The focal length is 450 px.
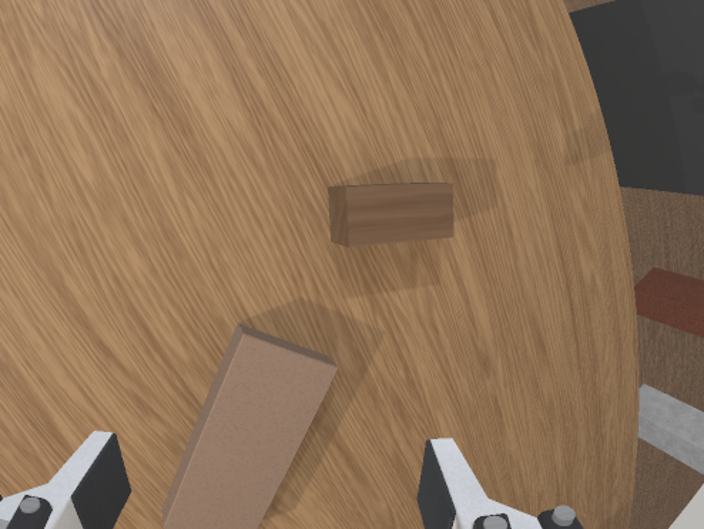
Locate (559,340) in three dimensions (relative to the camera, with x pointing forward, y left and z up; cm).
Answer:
(37.3, -18.9, -6.5)

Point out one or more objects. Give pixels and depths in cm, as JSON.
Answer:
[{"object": "box", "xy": [247, 435], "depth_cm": 24.6}, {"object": "block", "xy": [391, 213], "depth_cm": 25.2}]

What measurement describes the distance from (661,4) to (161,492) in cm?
138.1

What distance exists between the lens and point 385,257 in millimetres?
287

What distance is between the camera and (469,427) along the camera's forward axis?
0.347 metres

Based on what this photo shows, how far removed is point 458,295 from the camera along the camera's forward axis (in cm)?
31.6

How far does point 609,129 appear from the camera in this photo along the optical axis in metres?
1.226

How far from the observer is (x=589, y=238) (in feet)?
1.206

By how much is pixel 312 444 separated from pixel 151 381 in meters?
0.119

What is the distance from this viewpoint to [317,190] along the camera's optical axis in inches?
10.30

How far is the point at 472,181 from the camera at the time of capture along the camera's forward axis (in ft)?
1.000

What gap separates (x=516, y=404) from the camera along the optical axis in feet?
1.199

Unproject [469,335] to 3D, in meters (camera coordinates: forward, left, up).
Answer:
(0.327, -0.089, -0.053)
